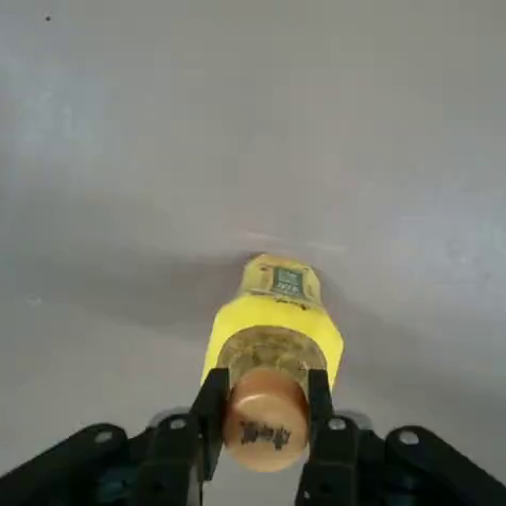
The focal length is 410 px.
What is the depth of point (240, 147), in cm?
33.5
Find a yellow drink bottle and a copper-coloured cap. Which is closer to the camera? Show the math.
Yellow drink bottle: at (274, 333), depth ≈ 17.3 cm
Copper-coloured cap: at (266, 415), depth ≈ 13.5 cm
Compare the depths: 13.5 < 17.3
Closer to the camera: copper-coloured cap
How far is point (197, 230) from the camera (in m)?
0.339
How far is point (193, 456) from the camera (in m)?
0.100
